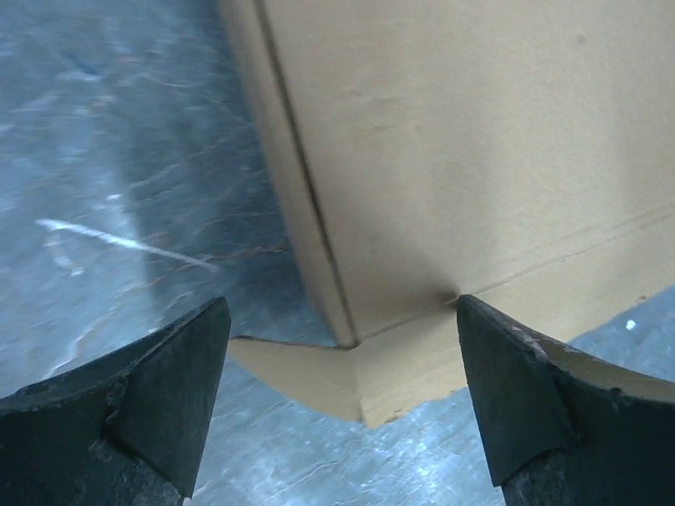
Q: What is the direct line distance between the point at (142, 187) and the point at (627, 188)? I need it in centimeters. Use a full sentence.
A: Measured point to point, the point at (142, 187) and the point at (627, 188) are 19.6 centimeters apart.
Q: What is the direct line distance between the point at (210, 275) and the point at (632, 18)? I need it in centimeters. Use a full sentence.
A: Measured point to point, the point at (210, 275) and the point at (632, 18) are 19.2 centimeters apart.
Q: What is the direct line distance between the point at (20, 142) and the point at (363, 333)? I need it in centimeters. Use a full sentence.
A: Measured point to point, the point at (20, 142) and the point at (363, 333) are 14.4 centimeters apart.
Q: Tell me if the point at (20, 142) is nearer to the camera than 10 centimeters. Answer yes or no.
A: no
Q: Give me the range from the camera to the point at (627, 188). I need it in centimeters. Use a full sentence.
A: The point at (627, 188) is at a depth of 16.5 centimeters.
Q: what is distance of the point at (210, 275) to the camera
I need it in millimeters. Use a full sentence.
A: The camera sees the point at (210, 275) at a depth of 183 millimeters.
